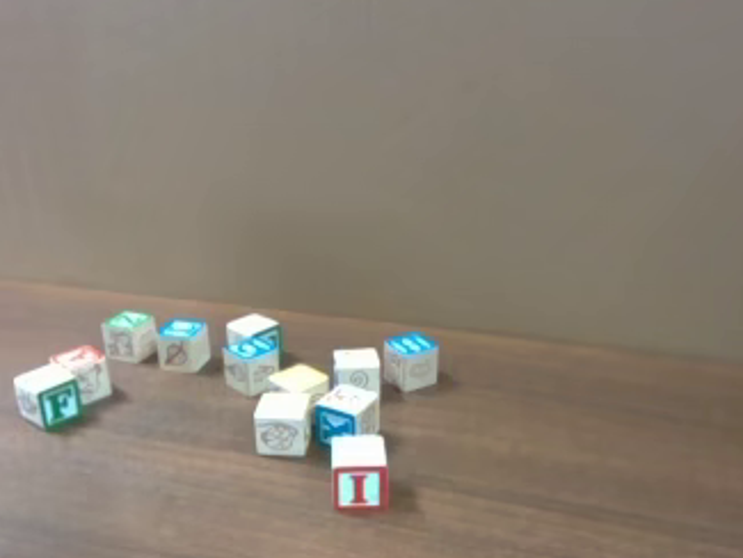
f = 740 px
In the wrist camera image, does the green-edged neighbour cube at pixel (46, 387) need to be moved right or left to be at the pale apple-marked cube at pixel (284, 408)? Answer: Right
Is the width of the green-edged neighbour cube at pixel (46, 387) over 2.1 centimeters? (Y/N) Answer: Y
